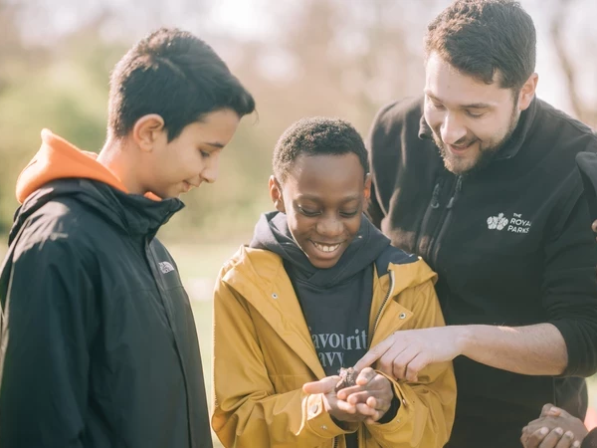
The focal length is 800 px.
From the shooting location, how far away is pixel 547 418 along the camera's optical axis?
8.76 feet

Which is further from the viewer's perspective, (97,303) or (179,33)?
(179,33)

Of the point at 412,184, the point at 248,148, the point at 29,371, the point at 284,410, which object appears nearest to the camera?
the point at 29,371

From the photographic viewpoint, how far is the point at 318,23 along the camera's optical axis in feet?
78.1

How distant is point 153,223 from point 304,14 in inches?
868

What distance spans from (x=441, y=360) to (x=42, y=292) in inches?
51.0

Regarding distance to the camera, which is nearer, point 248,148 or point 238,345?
point 238,345

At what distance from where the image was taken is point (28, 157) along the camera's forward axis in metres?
19.2

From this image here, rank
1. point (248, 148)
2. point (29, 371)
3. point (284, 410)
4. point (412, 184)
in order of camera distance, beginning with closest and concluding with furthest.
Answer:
point (29, 371) → point (284, 410) → point (412, 184) → point (248, 148)

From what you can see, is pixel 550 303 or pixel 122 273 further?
pixel 550 303

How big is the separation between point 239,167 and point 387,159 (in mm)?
20849

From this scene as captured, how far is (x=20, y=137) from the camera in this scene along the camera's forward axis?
754 inches

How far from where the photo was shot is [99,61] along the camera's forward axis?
21.7 metres

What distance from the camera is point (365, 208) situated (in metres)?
3.32

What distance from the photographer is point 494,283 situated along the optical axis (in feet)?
9.82

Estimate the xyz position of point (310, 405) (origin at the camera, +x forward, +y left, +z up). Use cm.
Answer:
(260, -4, -59)

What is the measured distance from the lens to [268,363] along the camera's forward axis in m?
2.86

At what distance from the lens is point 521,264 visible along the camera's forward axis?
2.97m

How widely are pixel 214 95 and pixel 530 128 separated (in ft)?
4.14

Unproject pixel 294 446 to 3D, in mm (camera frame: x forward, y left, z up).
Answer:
(2684, 15, -747)

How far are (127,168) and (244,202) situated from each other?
894 inches

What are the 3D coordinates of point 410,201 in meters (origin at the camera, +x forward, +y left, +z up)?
(3.27, -0.46, 0.09)

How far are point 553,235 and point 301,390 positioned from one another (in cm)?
109
